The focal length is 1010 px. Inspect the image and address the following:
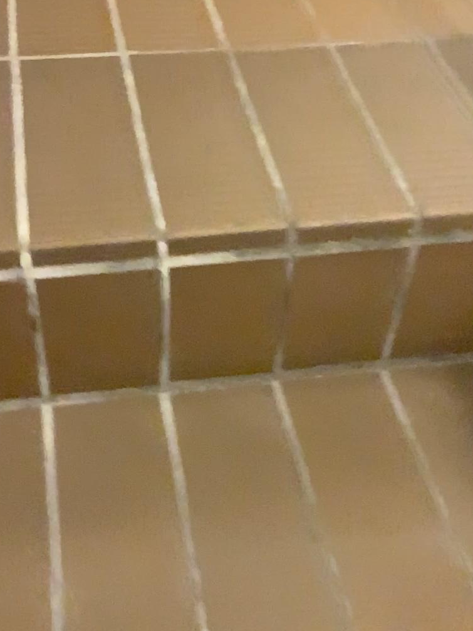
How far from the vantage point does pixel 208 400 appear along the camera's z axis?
90 centimetres

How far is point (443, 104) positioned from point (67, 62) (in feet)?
1.19

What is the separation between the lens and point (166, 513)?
2.64 ft

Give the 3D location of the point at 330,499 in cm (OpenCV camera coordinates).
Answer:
(8, 15, 82)

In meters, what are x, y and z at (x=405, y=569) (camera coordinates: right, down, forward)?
(0.13, 0.20, 0.77)

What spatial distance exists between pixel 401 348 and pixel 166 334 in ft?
0.75

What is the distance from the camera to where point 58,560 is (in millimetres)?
767

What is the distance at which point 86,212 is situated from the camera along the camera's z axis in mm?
792

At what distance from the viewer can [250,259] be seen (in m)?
0.80

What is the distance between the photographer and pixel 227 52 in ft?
3.28

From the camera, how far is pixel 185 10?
3.55 ft

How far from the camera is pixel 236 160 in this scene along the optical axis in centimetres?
85

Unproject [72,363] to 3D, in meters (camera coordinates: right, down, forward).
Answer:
(-0.14, 0.04, 0.86)

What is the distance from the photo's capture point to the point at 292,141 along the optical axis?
0.88 metres
